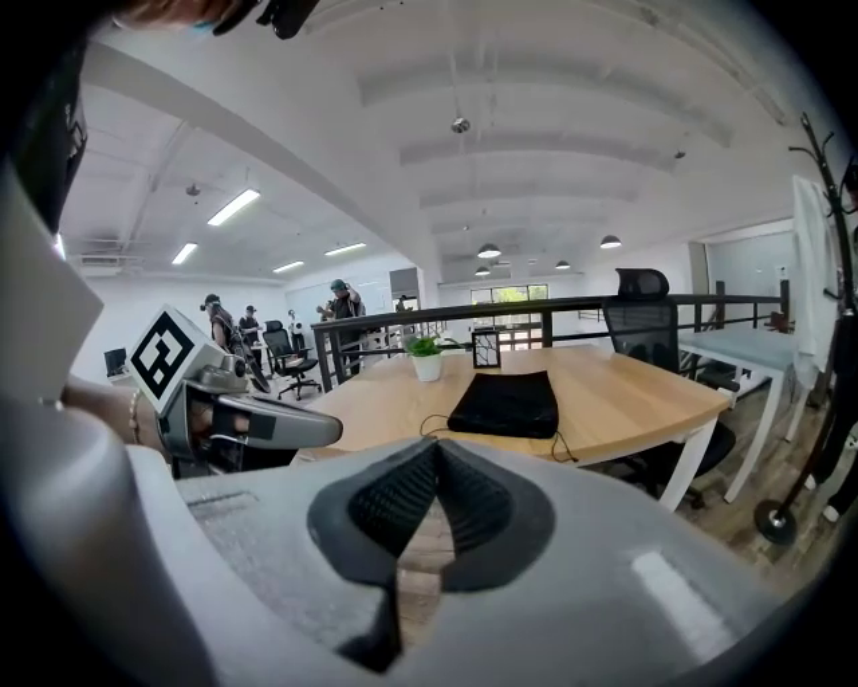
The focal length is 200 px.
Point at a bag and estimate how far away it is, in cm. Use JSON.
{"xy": [506, 403], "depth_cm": 47.4}
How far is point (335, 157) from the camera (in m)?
1.306
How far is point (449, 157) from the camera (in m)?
2.784
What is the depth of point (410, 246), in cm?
371.2
